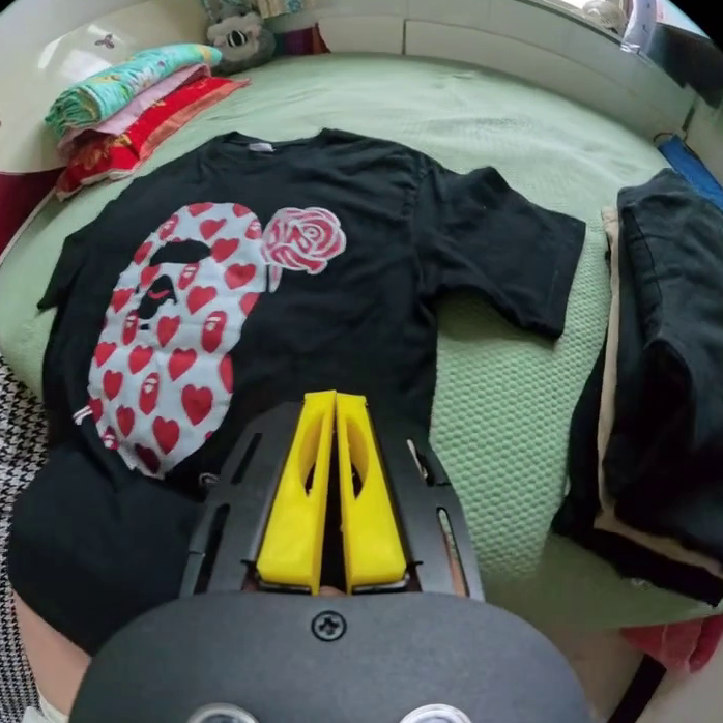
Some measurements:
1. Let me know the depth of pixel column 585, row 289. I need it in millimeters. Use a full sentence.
Relative to the camera, pixel column 585, row 289 sits at a depth of 285 millimetres.
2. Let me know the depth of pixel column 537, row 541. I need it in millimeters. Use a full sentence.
Relative to the camera, pixel column 537, row 541 sits at a depth of 181 millimetres.
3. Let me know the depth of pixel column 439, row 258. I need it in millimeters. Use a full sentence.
Relative to the camera, pixel column 439, row 258 sits at a depth of 298 millimetres.
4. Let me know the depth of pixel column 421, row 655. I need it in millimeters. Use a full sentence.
Relative to the camera, pixel column 421, row 655 sits at a depth of 33 millimetres.
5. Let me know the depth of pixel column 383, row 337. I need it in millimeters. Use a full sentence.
Relative to the camera, pixel column 383, row 337 sits at a depth of 268 millimetres.
